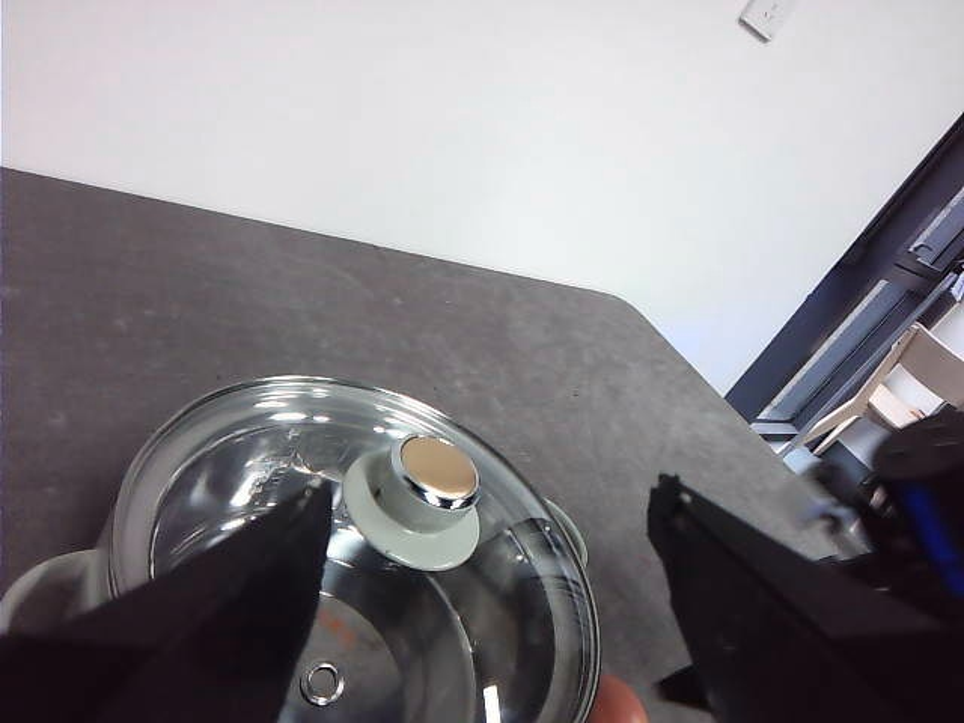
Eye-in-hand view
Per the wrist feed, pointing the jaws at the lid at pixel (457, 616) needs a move down.
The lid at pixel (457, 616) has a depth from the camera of 44.0 cm.
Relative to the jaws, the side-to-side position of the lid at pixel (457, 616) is 2.3 cm to the left.
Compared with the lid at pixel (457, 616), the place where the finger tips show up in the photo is higher.
